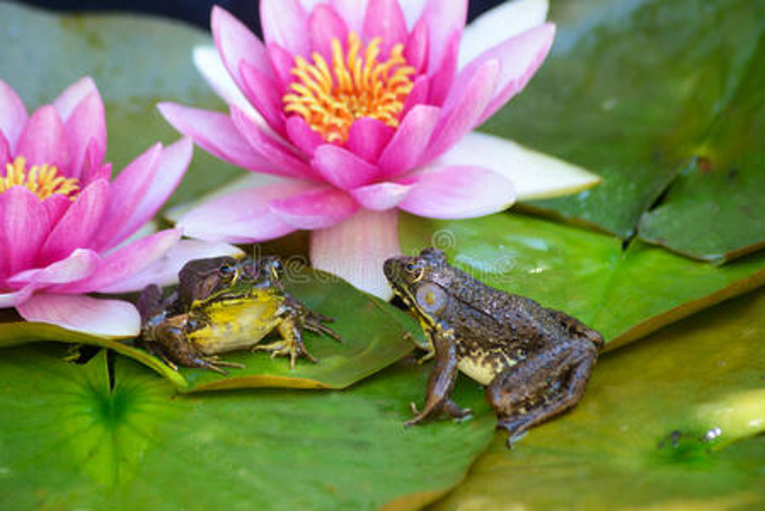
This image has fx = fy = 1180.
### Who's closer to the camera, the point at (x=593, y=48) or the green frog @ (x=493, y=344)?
green frog @ (x=493, y=344)

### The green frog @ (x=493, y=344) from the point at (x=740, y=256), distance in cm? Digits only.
8.9

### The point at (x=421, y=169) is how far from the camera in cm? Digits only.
39.1

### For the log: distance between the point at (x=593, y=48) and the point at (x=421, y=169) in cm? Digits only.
13.0

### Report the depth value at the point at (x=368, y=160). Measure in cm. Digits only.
37.6

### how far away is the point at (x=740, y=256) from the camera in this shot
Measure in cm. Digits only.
37.2

